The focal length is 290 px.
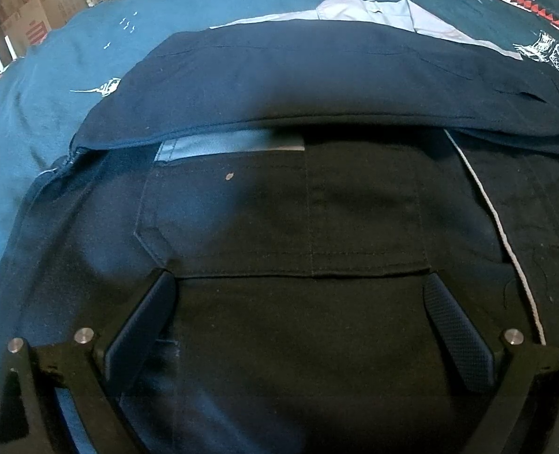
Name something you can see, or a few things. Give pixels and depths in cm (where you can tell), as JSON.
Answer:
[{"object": "teal printed bedspread", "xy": [11, 142]}, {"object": "dark navy folded work jacket", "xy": [301, 198], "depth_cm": 11.4}]

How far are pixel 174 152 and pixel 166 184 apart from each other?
0.060ft

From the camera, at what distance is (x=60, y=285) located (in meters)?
0.103

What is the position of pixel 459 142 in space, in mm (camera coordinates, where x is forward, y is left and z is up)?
(126, -94, 43)

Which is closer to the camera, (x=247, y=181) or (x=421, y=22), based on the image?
(x=247, y=181)

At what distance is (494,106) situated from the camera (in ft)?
0.402

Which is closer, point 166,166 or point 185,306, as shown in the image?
point 185,306

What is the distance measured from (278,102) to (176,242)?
0.244ft

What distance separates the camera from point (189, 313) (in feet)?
0.316

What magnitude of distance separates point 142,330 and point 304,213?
72 mm

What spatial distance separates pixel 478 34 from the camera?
0.245m

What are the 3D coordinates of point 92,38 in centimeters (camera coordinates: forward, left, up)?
(29.8, 28.7, 27.2)

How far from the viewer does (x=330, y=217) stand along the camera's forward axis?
0.360 ft

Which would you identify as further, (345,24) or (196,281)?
(345,24)

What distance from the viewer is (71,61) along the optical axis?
0.261 m

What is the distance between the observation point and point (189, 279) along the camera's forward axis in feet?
0.341

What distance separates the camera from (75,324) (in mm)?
94

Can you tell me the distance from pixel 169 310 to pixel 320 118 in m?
0.096
